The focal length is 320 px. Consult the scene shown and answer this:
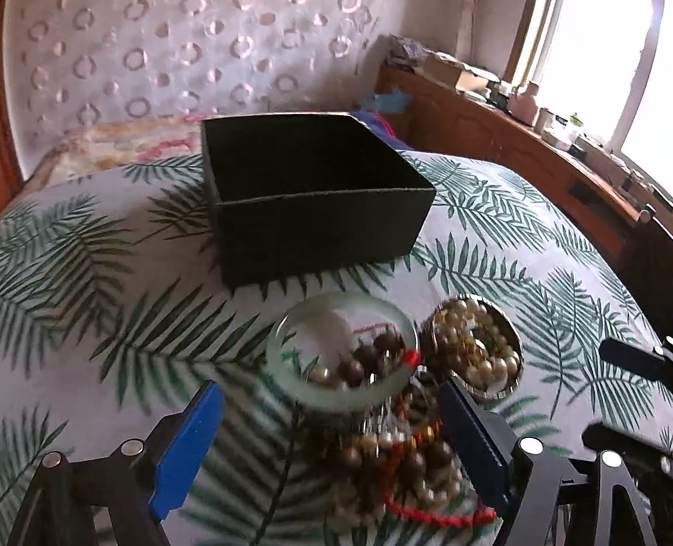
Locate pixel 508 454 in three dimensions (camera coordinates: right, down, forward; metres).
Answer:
(0.047, 0.047, 0.065)

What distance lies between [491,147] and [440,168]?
126.9 centimetres

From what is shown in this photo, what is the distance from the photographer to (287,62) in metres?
1.659

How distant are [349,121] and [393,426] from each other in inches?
9.15

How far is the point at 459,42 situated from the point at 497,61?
0.919 ft

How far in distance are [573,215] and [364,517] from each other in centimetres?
138.6

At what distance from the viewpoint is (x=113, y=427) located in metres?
0.103

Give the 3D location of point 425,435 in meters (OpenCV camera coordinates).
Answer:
(0.037, 0.066, 0.113)

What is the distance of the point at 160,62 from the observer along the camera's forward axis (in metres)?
1.317

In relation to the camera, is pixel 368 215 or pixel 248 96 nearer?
pixel 368 215

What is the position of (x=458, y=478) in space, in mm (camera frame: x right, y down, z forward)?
(57, 93, 114)

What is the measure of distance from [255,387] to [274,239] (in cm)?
7.4

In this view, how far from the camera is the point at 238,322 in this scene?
0.158 metres

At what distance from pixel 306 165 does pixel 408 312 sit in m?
0.154

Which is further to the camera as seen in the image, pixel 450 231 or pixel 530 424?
pixel 450 231

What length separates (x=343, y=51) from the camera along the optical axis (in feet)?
5.638

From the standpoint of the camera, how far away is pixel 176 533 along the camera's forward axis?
0.080 m

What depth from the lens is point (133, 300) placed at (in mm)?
153

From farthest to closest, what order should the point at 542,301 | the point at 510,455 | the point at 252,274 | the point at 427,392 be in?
the point at 542,301, the point at 252,274, the point at 427,392, the point at 510,455

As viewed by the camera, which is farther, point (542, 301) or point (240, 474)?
point (542, 301)

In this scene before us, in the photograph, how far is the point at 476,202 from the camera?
1.018 ft

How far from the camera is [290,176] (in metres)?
0.258

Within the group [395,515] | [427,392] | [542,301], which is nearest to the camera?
[395,515]
